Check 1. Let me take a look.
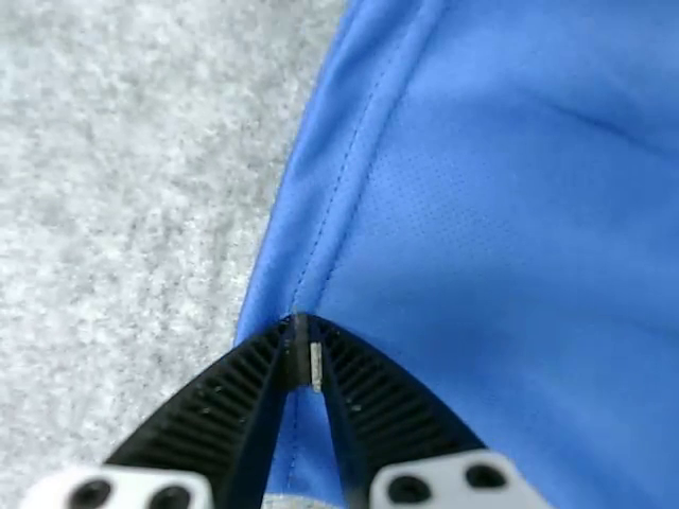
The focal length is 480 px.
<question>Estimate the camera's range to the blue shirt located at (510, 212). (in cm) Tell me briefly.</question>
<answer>Estimated at 11.7 cm.</answer>
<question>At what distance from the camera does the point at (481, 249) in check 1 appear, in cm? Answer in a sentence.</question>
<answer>It's 11.9 cm away.</answer>
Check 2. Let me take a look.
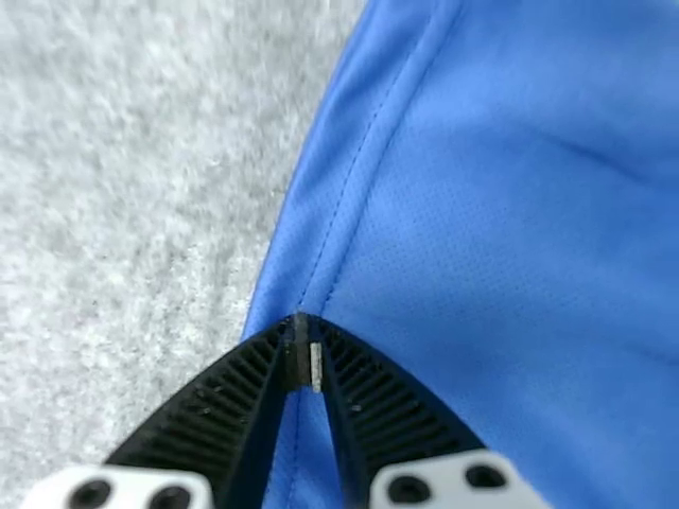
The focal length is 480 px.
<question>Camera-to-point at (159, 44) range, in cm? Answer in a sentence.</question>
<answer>The point at (159, 44) sits about 11.3 cm away.</answer>
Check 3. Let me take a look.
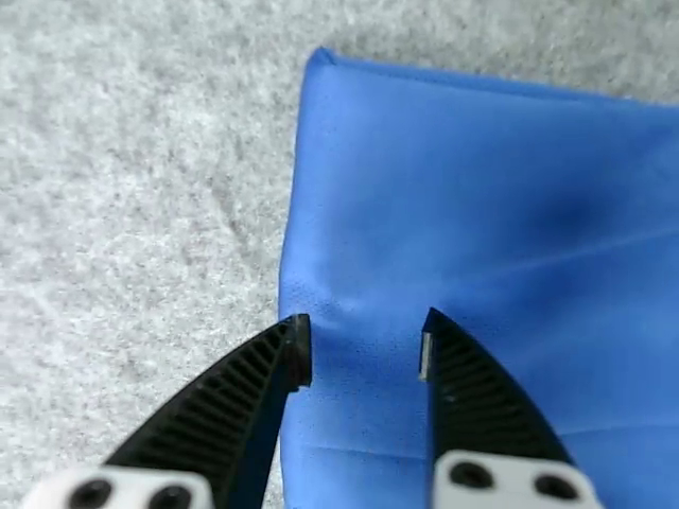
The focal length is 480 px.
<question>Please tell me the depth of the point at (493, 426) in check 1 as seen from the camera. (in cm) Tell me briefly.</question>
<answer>About 12.8 cm from the camera.</answer>
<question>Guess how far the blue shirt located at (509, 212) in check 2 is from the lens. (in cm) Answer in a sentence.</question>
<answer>It's about 11.6 cm away.</answer>
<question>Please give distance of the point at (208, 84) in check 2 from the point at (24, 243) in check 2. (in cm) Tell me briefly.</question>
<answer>Roughly 6.3 cm in a straight line.</answer>
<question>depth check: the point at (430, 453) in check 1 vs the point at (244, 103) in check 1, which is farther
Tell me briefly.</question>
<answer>Probably the point at (244, 103) in check 1.</answer>
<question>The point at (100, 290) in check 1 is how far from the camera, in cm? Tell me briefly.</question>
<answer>Approximately 12.7 cm.</answer>
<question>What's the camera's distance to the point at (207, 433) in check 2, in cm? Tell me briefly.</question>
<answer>8.4 cm.</answer>
